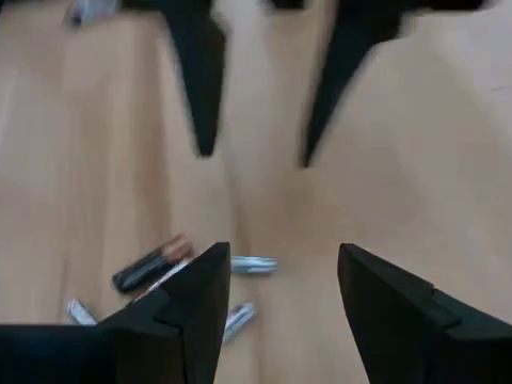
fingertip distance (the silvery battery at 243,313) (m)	0.094
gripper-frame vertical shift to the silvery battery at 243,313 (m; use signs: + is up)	-0.072
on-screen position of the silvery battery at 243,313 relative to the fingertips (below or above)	below
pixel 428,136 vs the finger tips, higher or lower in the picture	higher
